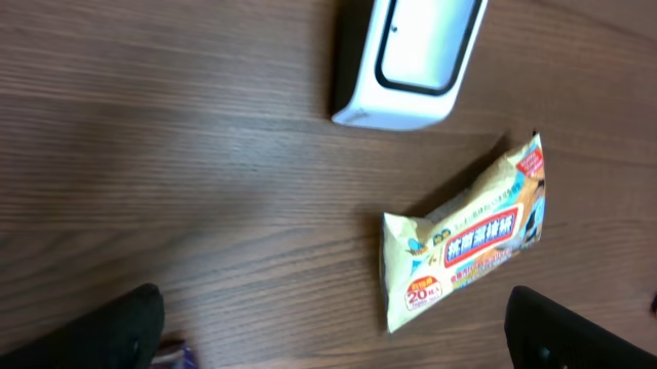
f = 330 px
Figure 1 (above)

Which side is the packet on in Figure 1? Right.
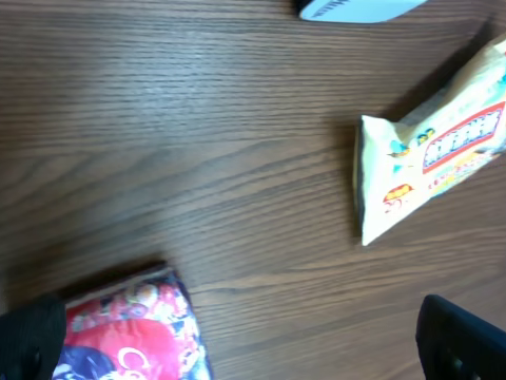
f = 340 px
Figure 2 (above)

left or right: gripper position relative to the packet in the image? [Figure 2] Left.
